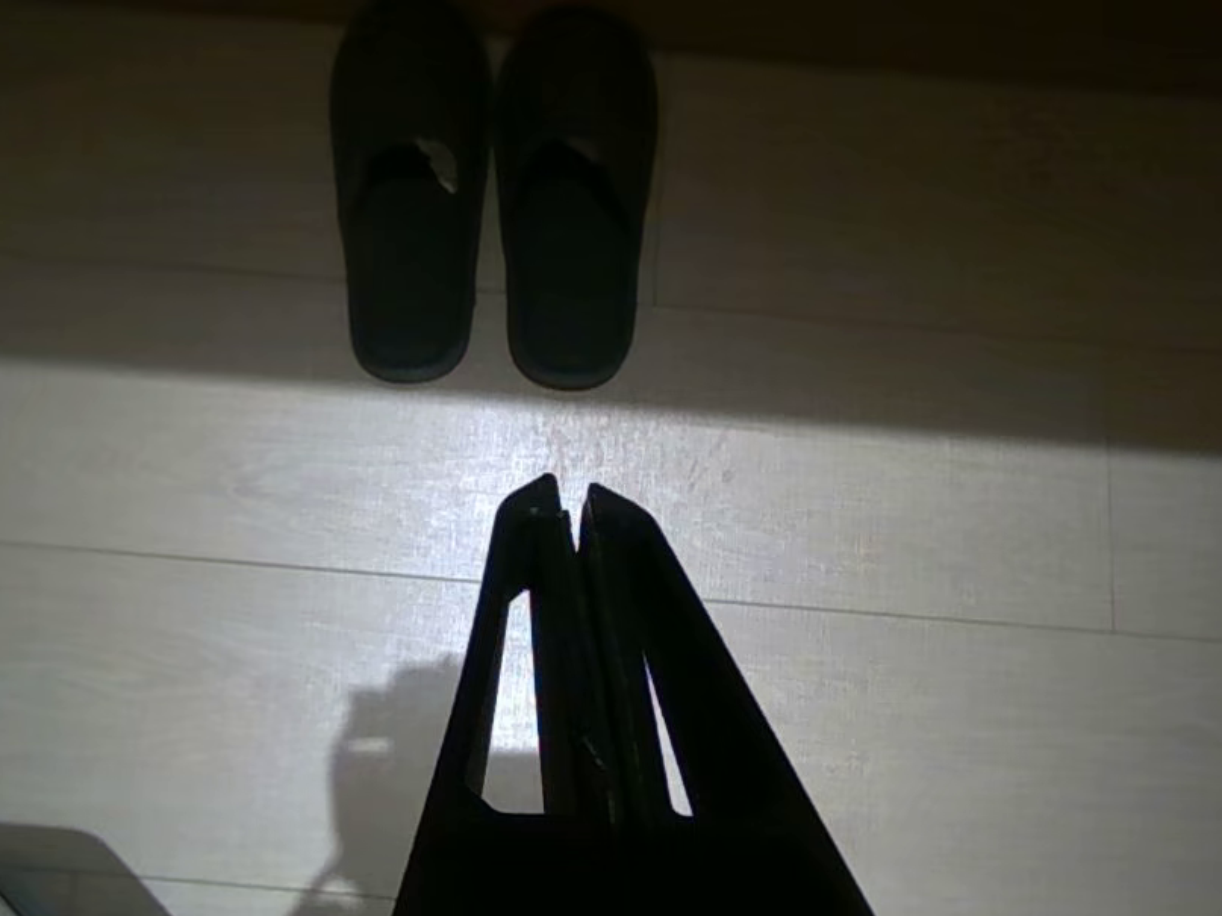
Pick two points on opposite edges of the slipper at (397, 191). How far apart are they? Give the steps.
Real size ≈ 9.6 cm
Edge pixels: (338, 191), (483, 191)
Size in pixels = 483 − 338 = 145 px
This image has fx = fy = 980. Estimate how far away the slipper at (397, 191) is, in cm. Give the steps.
Depth = focal length × real size ÷ size in pixels = 980 × 9.6 ÷ 145 = 64.9 cm
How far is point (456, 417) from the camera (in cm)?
63.9
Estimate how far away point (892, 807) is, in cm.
60.0
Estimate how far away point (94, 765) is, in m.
0.598
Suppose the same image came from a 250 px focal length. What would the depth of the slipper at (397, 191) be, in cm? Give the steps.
Depth = focal length × real size ÷ size in pixels = 250 × 9.6 ÷ 145 = 16.6 cm
